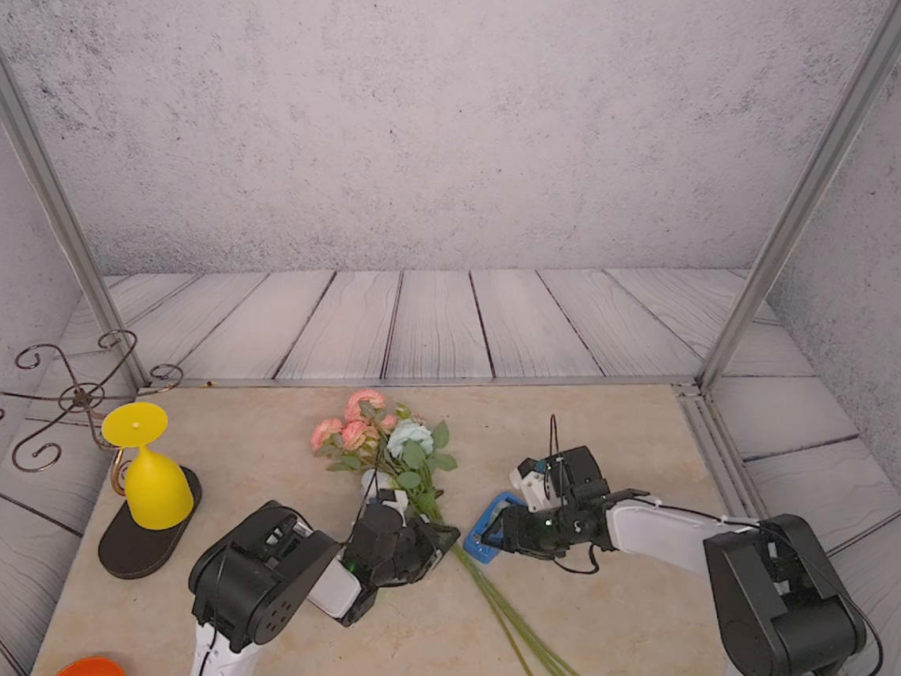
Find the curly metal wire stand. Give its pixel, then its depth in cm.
(87, 397), 78.3 cm
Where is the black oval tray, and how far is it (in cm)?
(113, 534), 99.2 cm
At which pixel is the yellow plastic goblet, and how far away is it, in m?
(159, 495), 0.781 m
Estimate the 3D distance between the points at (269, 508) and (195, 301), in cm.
64.0
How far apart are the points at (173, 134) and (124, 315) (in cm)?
38.0
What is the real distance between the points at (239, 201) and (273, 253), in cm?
10.4
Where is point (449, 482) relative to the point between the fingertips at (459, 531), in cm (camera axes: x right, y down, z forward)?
-0.8, -7.2, 9.1
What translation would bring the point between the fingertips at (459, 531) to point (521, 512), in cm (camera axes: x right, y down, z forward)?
7.8, -4.7, -10.8
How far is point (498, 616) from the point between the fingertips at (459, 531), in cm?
14.7
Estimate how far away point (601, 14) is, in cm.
78.8
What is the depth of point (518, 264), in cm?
107.5
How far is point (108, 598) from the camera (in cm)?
94.4
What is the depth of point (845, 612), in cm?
49.8
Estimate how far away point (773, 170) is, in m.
0.941
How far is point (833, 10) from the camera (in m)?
0.782
